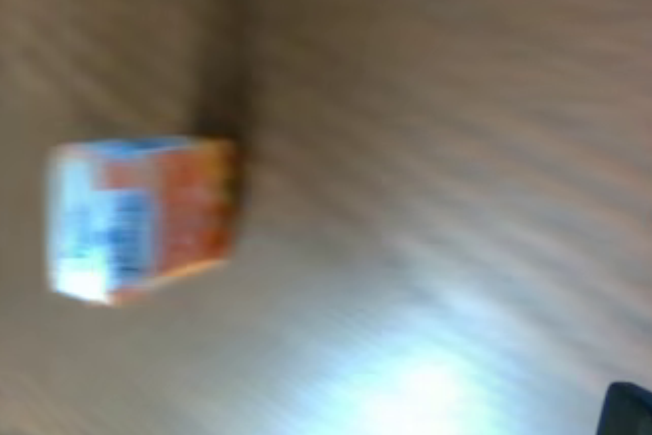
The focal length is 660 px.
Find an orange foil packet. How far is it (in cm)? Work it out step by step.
Position in the image: (141, 192)
Edges: (142, 141), (142, 291)
Span in pixels = 291 - 141 = 150 px
Real span ≈ 5.4 cm
Depth = focal length × real span / span in pixels = 660 × 5.4 / 150 = 23.8 cm
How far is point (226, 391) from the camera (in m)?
0.30
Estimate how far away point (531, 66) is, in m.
0.21
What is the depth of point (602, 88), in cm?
20.0
